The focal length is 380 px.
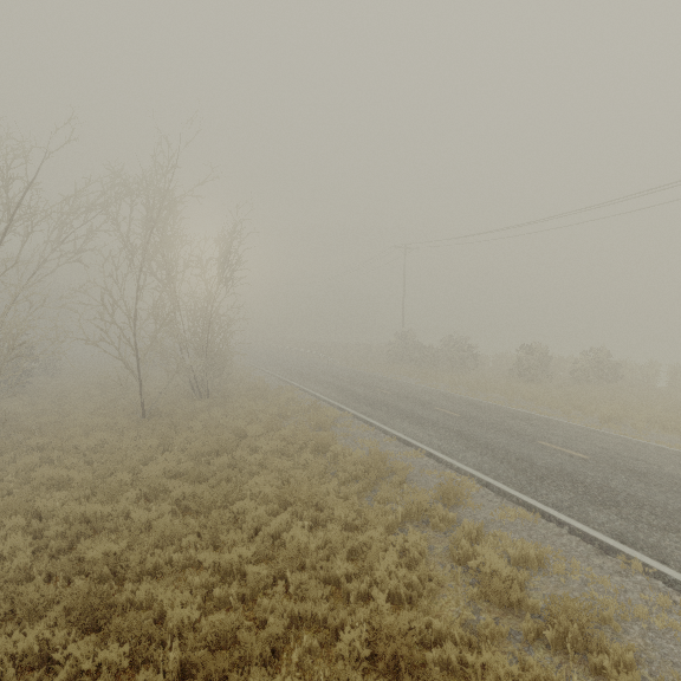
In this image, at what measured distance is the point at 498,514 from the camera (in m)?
8.50

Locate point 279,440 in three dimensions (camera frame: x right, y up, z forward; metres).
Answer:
(-2.20, -3.69, 13.78)

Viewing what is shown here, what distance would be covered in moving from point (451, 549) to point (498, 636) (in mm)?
1719

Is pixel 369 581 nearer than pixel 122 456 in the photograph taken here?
Yes

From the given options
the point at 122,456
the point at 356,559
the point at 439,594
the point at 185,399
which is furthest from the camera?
the point at 185,399

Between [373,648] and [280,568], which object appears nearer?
[373,648]

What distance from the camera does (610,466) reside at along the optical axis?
34.6 ft

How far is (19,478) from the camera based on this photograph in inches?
453

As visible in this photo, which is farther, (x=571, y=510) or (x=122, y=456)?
(x=122, y=456)

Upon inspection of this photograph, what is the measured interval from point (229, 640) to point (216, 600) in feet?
2.97

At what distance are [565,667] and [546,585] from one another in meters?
2.10

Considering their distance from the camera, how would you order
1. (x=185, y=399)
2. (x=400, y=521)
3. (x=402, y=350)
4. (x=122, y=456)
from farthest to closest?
(x=402, y=350)
(x=185, y=399)
(x=122, y=456)
(x=400, y=521)

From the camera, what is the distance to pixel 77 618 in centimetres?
585

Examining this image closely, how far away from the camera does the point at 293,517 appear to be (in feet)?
28.4

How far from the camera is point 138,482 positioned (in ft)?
34.8

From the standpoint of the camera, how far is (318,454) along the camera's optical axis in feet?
42.8

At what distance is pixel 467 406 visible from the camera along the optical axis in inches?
731

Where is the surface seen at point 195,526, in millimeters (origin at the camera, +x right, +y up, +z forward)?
(-3211, -4175, 8416)

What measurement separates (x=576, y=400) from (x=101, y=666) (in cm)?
2187

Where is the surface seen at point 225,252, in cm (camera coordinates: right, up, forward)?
(-653, 494, 2194)

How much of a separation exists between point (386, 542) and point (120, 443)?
11.2m
